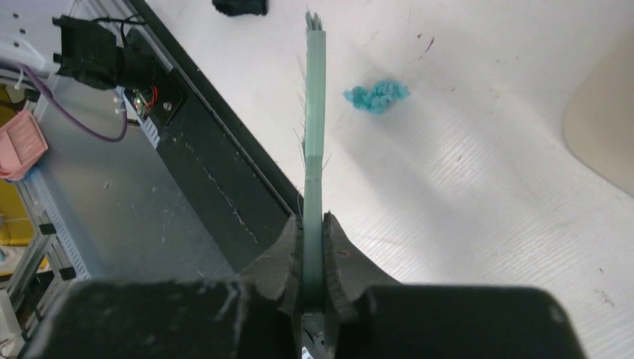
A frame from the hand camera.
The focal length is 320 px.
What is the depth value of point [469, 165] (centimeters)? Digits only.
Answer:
33.3
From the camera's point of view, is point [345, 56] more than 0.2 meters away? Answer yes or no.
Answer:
Yes.
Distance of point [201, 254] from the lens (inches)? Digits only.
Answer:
20.3
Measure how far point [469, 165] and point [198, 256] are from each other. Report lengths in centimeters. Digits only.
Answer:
41.7
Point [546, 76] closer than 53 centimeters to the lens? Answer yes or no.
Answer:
Yes.
